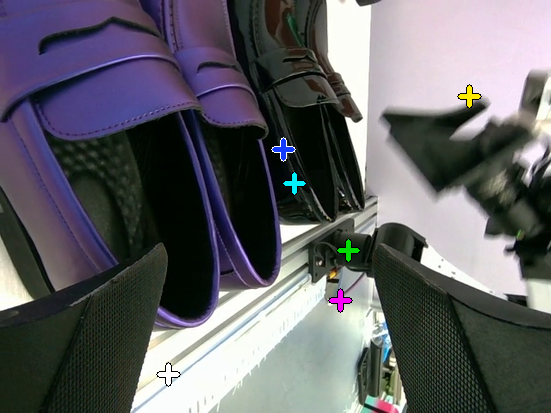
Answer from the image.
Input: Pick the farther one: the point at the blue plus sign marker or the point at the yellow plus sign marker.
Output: point at the yellow plus sign marker
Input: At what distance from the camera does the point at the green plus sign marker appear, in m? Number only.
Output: 0.588
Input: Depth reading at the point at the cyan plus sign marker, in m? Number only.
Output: 0.318
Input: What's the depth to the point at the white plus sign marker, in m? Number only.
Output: 0.300
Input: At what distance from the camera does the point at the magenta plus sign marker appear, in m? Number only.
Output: 0.662
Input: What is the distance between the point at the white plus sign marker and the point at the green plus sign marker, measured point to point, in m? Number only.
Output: 0.371
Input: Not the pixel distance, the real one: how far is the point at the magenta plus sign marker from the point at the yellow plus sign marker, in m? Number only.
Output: 0.525
